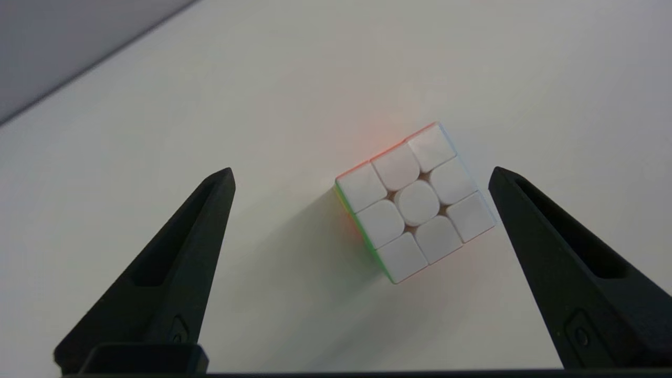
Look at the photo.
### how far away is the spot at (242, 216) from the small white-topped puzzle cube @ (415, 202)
109 millimetres

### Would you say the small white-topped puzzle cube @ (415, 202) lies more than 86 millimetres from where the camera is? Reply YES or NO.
YES

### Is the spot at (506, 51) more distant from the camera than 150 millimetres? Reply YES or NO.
YES

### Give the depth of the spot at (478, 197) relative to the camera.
157 millimetres

